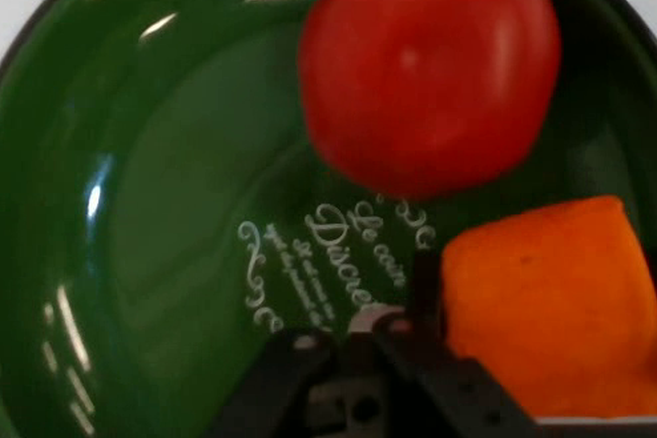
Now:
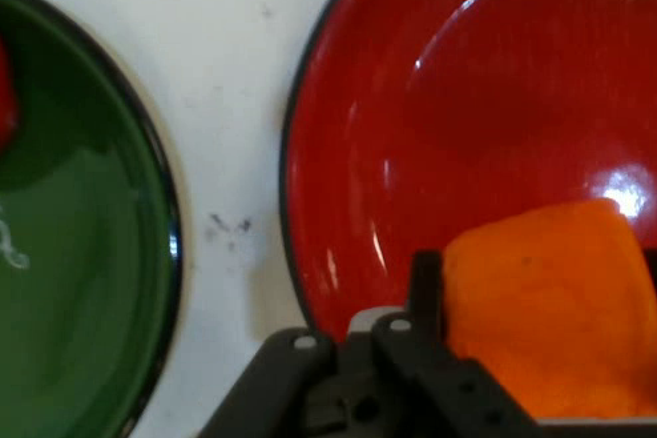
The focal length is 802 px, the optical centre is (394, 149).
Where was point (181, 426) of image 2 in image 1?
out of view
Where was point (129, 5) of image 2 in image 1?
out of view
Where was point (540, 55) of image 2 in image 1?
out of view
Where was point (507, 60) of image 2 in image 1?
out of view
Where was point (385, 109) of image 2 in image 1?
out of view
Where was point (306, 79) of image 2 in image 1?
out of view
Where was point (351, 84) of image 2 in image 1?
out of view
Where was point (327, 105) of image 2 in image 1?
out of view
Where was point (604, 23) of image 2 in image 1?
out of view
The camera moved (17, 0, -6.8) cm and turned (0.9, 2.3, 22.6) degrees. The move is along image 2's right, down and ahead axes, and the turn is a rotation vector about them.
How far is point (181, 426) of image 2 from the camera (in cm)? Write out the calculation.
In image 1: out of view, so can't triangulate
Depth: about 31.1 cm
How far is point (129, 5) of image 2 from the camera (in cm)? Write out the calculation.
In image 1: out of view, so can't triangulate
Depth: about 32.0 cm
